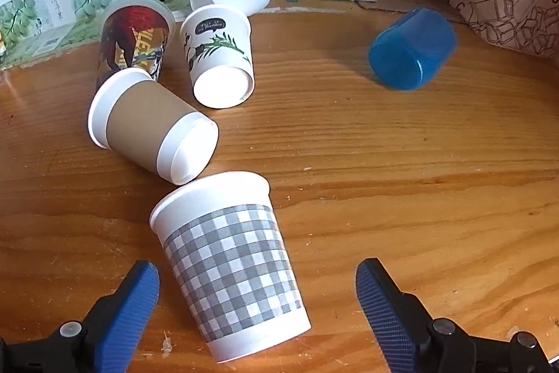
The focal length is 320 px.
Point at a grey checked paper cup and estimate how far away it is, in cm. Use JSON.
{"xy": [235, 268], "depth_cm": 14.2}
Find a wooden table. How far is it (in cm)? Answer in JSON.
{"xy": [432, 187], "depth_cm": 21.9}
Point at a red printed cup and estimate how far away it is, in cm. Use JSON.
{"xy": [134, 42], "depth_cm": 25.4}
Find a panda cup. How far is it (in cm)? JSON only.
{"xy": [220, 57], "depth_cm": 23.9}
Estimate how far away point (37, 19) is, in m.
0.443
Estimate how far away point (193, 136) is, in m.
0.202
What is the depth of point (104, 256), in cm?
20.5
